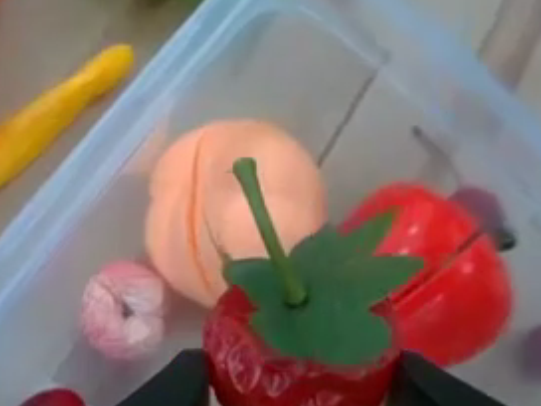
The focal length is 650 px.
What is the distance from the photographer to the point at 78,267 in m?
0.192

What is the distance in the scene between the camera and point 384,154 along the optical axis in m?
0.253

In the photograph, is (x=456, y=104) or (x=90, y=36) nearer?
(x=90, y=36)

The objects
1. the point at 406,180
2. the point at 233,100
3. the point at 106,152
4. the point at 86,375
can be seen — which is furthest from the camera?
the point at 406,180

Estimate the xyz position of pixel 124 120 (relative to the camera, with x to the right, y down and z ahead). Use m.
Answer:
(-0.048, -0.026, 0.210)

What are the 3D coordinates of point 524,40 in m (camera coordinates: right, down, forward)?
(0.115, -0.073, 0.307)

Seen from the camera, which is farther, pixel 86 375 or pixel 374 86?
pixel 374 86

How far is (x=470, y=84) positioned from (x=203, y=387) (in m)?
0.230

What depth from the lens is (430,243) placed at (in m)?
0.186

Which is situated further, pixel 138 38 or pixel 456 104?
pixel 456 104

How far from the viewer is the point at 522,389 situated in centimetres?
24.6

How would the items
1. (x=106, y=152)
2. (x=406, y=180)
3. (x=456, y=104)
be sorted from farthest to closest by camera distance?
(x=456, y=104)
(x=406, y=180)
(x=106, y=152)

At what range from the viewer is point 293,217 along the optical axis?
0.171 m

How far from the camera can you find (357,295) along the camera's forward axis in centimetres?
10.3

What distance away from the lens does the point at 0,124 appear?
187 millimetres

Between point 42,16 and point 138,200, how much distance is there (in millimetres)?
68

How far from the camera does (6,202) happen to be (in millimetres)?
189

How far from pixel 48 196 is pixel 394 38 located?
15.8 cm

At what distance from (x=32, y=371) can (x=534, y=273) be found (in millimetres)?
198

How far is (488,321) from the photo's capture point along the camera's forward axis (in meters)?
0.190

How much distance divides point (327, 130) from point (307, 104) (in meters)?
0.012

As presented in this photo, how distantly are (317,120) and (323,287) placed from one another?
0.148m

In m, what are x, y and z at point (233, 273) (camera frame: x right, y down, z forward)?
(-0.006, 0.012, 0.109)
